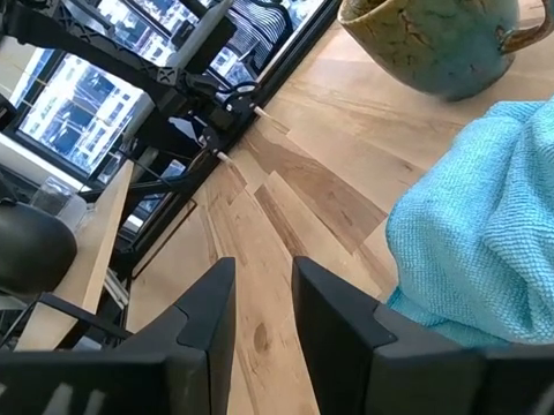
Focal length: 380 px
**Question:** If the arm reached for the image centre instead of the green-lined dark mug located at (x=441, y=42), which way would it be off from the green-lined dark mug located at (x=441, y=42), right or left?
**Answer:** left

**Question:** If the camera had to face the light-blue cloth located at (x=491, y=225) squarely, which way would it rotate, left or right?
**Answer:** right

